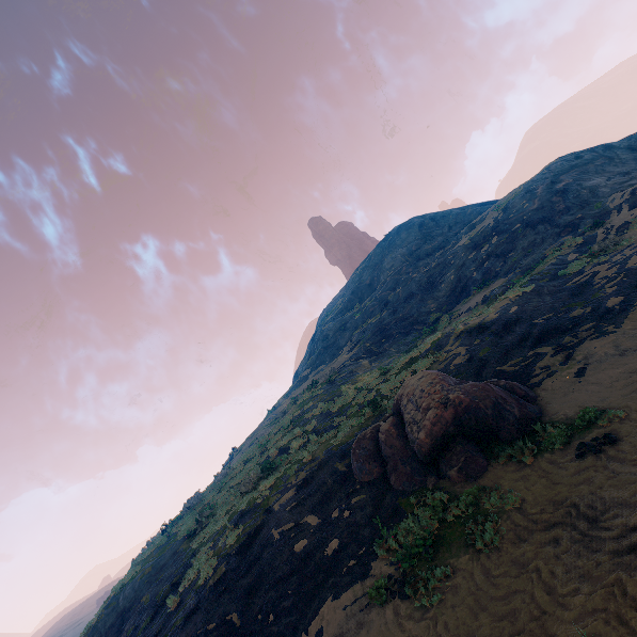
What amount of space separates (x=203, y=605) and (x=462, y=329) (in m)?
14.6

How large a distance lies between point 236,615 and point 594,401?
10735 millimetres

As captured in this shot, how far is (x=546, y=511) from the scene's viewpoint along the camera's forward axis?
21.0ft

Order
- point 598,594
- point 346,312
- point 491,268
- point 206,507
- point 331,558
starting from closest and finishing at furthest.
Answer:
point 598,594, point 331,558, point 206,507, point 491,268, point 346,312

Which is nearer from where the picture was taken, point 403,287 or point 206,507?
point 206,507

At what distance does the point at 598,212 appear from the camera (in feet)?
66.6

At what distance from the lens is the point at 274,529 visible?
11.2m

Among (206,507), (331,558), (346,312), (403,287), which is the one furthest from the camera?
(346,312)

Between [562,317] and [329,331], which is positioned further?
[329,331]

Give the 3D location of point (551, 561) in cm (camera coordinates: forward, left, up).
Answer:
(539, -362, -378)

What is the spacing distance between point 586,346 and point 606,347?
0.68 m

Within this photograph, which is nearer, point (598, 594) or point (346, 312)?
point (598, 594)

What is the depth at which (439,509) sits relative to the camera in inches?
326

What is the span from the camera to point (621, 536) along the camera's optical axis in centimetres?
488

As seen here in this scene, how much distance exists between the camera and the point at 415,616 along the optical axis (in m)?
6.37

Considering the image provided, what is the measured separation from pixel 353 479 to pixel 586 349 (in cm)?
837

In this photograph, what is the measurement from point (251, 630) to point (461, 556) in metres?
5.78

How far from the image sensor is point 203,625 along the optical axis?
966 centimetres

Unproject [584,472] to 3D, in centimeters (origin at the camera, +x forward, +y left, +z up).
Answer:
(661, -508, -294)

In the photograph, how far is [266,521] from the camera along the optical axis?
11862 millimetres

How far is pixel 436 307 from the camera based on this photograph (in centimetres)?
2732

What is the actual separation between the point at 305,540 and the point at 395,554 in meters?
3.08

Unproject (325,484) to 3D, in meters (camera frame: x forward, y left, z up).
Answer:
(11.85, -0.26, -5.73)
